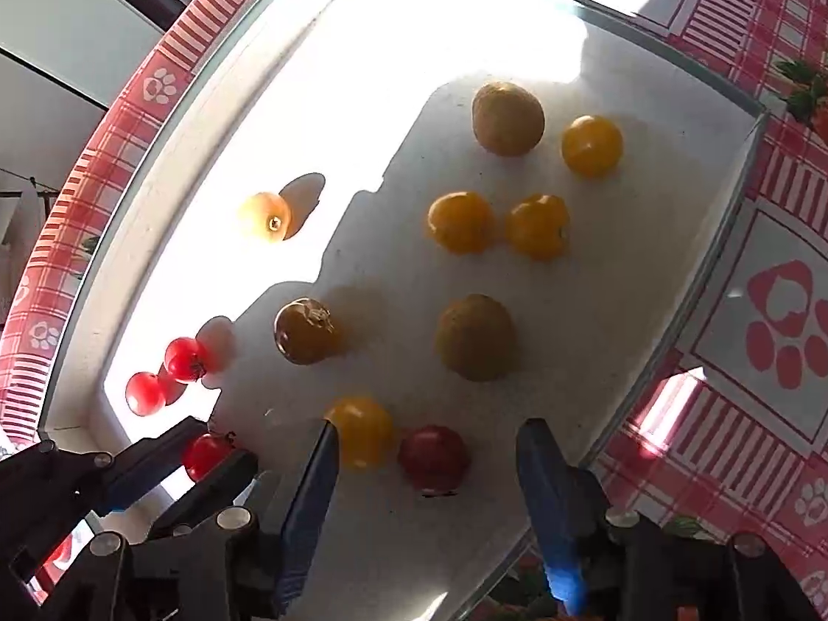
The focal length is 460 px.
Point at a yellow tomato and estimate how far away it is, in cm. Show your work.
Location: (361, 432)
Opposite edges: (352, 397), (377, 466)
Apparent size = √((377 − 352)² + (466 − 397)²) = 73 px
Real size ≈ 2.4 cm
Distance from the camera = focal length × real size ÷ apparent size = 460 × 2.4 ÷ 73 = 15.1 cm
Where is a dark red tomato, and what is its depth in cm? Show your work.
Location: (432, 457)
Opposite edges: (398, 461), (471, 461)
Apparent size = 471 − 398 = 73 px
Real size ≈ 2.3 cm
Distance from the camera = focal length × real size ÷ apparent size = 460 × 2.3 ÷ 73 = 14.5 cm
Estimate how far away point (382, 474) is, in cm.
15.3
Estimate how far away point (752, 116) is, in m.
0.106
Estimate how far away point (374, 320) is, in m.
0.160
